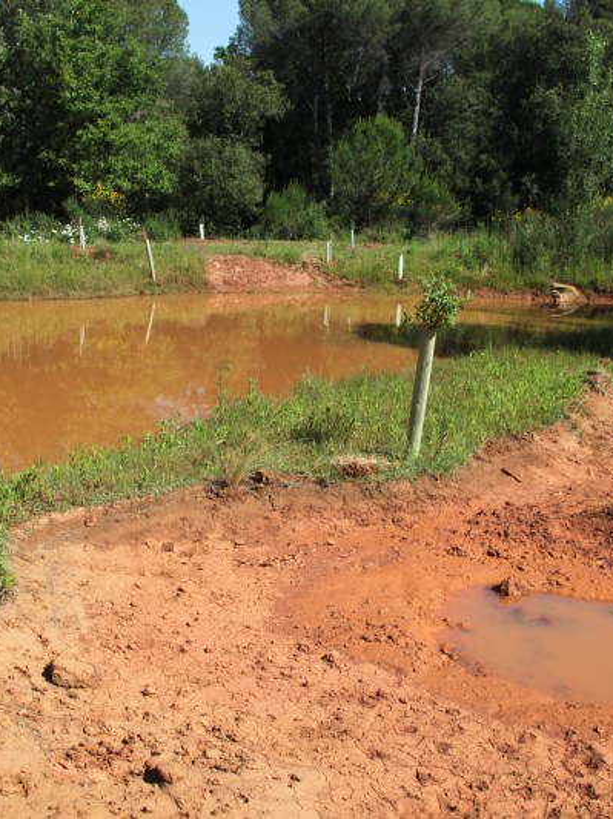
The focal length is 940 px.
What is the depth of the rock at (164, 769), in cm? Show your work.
Endpoints: (143, 771), (186, 771)
Actual size ≈ 20.1 cm
Size in the image = 186 − 143 = 43 px
Distance from the camera = focal length × actual size / size in the image = 940 × 20.1 / 43 = 439.4 cm
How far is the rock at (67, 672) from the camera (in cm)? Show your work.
Endpoints: (43, 669), (100, 679)
Actual size ≈ 32.6 cm
Size in the image = √((100 − 43)² + (679 − 669)²) = 58 px
Distance from the camera = focal length × actual size / size in the image = 940 × 32.6 / 58 = 528.3 cm
